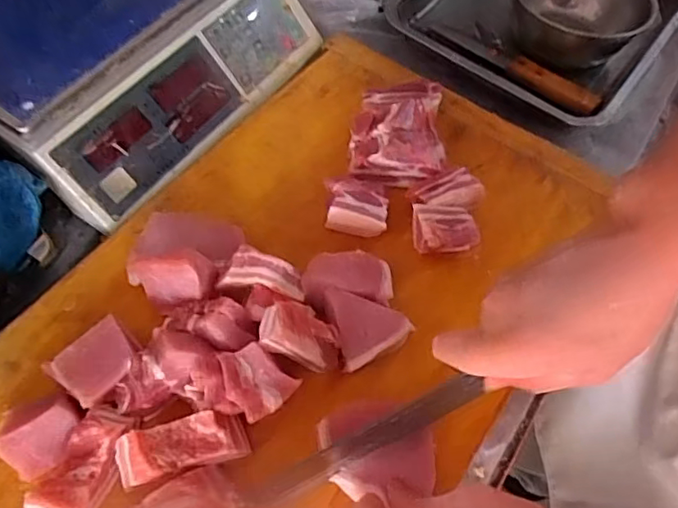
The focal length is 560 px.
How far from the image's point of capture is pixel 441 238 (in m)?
0.464

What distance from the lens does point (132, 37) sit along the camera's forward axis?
51.2cm

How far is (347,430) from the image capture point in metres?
0.390

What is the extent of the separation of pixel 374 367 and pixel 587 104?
399mm

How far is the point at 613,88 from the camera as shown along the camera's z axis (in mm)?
702

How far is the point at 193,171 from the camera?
0.530 meters

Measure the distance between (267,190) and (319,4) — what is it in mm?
285

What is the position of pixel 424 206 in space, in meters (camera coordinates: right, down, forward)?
(0.074, -0.042, 0.482)

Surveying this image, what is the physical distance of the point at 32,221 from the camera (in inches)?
18.06

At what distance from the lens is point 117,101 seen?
20.07 inches

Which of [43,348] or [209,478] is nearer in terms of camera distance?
[209,478]

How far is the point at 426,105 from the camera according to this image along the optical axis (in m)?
0.539

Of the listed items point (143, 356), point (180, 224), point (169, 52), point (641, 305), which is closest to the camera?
point (641, 305)

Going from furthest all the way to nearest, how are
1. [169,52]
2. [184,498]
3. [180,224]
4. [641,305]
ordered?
[169,52]
[180,224]
[184,498]
[641,305]

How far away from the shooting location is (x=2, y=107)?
0.463 metres

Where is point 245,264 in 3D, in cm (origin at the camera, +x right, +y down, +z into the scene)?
(-7.3, 0.8, 43.6)

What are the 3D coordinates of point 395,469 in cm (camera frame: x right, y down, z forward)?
(3.9, 15.0, 38.7)

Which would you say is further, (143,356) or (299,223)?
(299,223)

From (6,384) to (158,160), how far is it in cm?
23.3

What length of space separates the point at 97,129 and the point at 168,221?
10.9cm

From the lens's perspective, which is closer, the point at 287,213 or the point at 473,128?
the point at 287,213

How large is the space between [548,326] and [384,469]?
159 mm

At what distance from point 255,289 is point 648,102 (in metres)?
0.536
